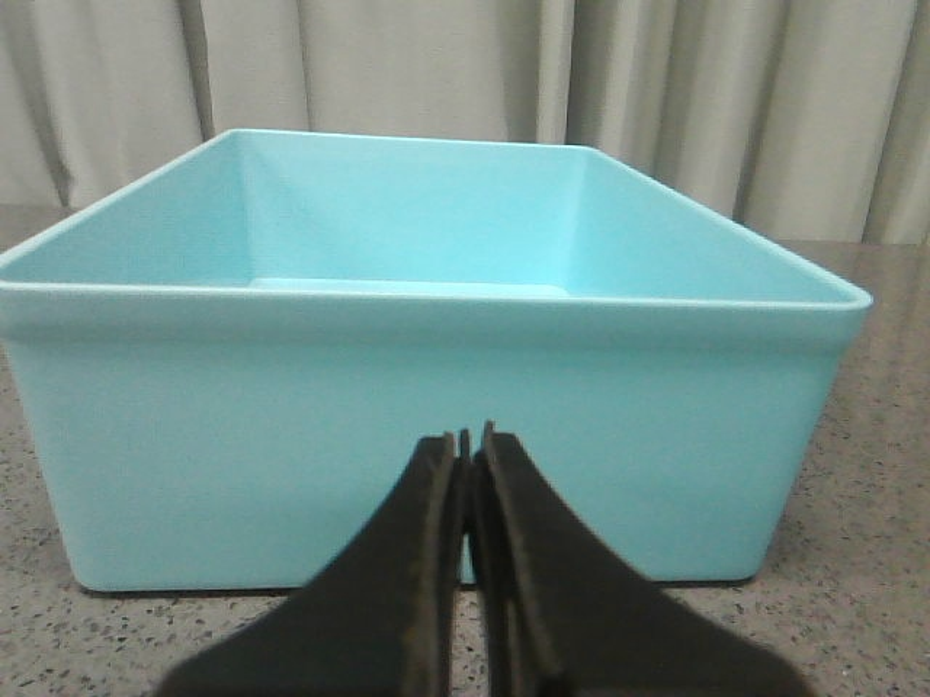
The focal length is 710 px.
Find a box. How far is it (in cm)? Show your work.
Position in the image: (240, 337)
Edges: (12, 363), (843, 349)
Size in pixels = sqrt((843 - 12)^2 + (363 - 349)^2) = 831 px
Actual size: about 22.0 cm
Distance = focal length * actual size / size in pixels = 710 * 22.0 / 831 = 18.8 cm
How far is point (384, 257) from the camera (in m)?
0.496
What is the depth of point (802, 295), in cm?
22.6
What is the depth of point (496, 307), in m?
0.184
